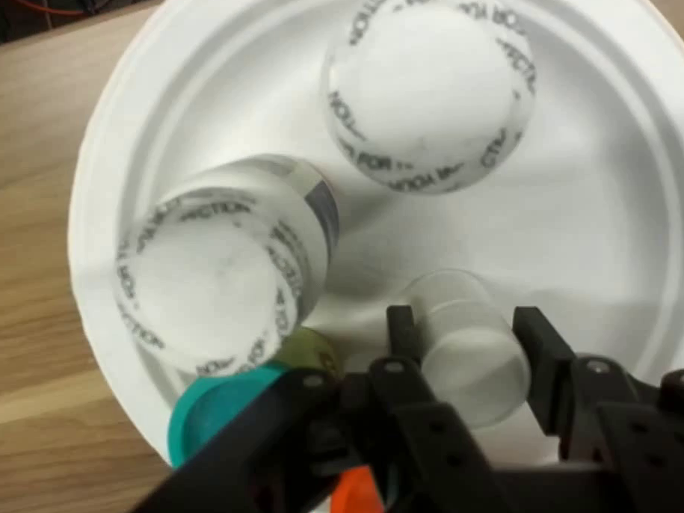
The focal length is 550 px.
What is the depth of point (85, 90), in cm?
18.7
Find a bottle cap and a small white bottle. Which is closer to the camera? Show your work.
Bottle cap: pixel (423, 84), depth ≈ 10.2 cm
Small white bottle: pixel (472, 354), depth ≈ 14.7 cm
Comparison: 10.2 < 14.7
Closer to the camera: bottle cap
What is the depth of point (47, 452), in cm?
22.2
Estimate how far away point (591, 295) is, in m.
0.198
